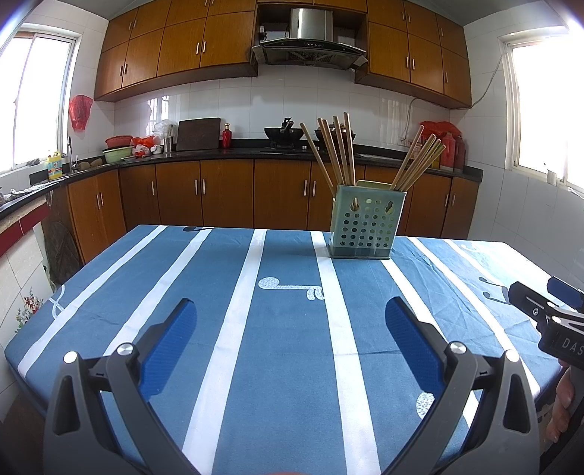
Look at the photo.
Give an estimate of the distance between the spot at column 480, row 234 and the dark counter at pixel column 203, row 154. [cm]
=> 237.8 cm
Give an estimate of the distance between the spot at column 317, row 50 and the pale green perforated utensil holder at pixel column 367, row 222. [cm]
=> 161.1 cm
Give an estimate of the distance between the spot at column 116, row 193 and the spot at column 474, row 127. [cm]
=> 321.4 cm
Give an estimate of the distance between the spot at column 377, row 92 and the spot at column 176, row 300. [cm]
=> 228.1 cm
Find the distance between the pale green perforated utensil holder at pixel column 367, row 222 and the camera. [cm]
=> 41.1 cm
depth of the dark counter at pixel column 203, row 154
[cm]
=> 148.4 cm
